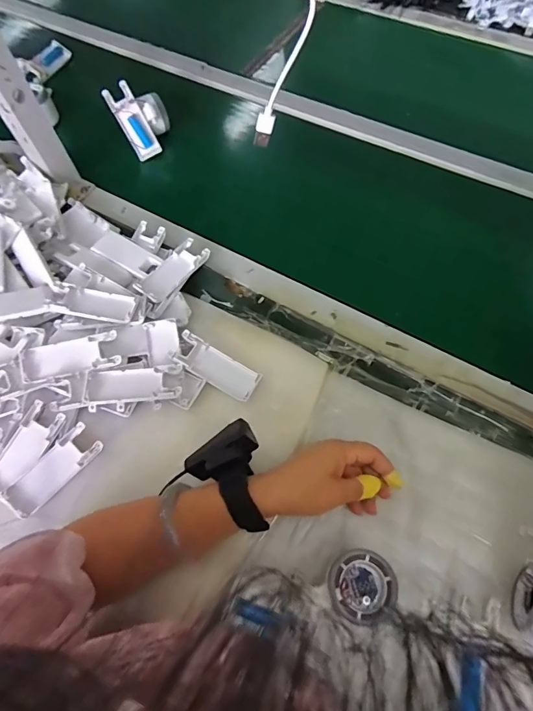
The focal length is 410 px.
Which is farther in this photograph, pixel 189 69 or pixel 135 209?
pixel 189 69

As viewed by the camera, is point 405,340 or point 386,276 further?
point 386,276

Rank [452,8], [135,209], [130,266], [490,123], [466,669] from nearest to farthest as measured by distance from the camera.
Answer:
[466,669]
[130,266]
[135,209]
[490,123]
[452,8]

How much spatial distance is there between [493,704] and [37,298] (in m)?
0.601

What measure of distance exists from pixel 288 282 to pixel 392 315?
38.4cm

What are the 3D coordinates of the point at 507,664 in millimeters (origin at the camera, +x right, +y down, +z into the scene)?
(203, 261, 350)

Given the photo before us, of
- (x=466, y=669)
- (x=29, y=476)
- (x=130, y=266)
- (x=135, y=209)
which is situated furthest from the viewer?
(x=135, y=209)

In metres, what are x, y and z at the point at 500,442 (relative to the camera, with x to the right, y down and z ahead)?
(0.253, 0.093, 0.447)

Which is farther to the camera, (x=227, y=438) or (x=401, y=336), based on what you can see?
(x=401, y=336)

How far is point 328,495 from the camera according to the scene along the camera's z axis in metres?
0.370

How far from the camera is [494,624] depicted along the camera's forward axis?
0.372 meters

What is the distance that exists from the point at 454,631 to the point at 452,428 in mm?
192

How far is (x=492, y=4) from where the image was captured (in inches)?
31.00

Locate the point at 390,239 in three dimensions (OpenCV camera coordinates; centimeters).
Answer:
(24.5, -22.8, 81.6)

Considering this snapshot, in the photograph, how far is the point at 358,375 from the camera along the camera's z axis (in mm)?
488

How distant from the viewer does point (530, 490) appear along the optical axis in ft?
1.370

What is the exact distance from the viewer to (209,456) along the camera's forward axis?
397mm

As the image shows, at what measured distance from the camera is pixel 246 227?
76.7 centimetres

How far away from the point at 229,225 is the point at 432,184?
1.254ft

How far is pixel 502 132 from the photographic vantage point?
0.718m

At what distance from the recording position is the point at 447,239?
2.636 feet

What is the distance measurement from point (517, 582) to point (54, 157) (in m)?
0.765

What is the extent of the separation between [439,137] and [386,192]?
12.5 centimetres
